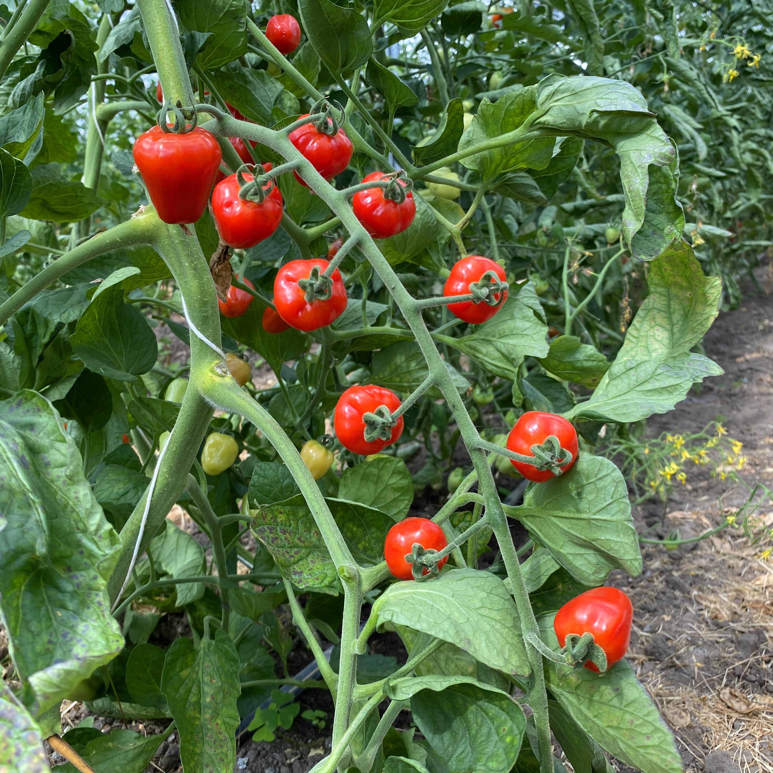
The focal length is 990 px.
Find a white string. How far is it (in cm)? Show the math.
Position in the image: (143, 522)
Opposite edges: (112, 611), (172, 427)
Apparent size = √((172 − 112)² + (611 − 427)²) = 194 px
Actual size ≈ 8.1 cm
Distance = focal length × actual size ÷ apparent size = 990 × 8.1 ÷ 194 = 41.3 cm
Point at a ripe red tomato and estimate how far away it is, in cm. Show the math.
Position in the image: (178, 171)
Opposite edges: (171, 133), (187, 222)
Apparent size = √((187 − 171)² + (222 − 133)²) = 90 px
Actual size ≈ 3.4 cm
Distance = focal length × actual size ÷ apparent size = 990 × 3.4 ÷ 90 = 37.4 cm
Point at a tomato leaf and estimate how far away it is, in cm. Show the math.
Position in the image: (660, 343)
Opposite edges: (618, 420), (699, 263)
Apparent size = √((699 − 618)² + (420 − 263)²) = 177 px
Actual size ≈ 7.8 cm
Distance = focal length × actual size ÷ apparent size = 990 × 7.8 ÷ 177 = 43.6 cm
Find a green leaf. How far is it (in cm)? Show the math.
Position in the image: (629, 144)
Opposite edges: (555, 74), (680, 236)
Apparent size = √((680 − 555)² + (236 − 74)²) = 205 px
Actual size ≈ 8.4 cm
Distance = focal length × actual size ÷ apparent size = 990 × 8.4 ÷ 205 = 40.6 cm
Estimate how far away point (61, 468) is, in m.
0.351
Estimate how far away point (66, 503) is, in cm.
34.8
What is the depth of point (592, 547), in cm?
38.9
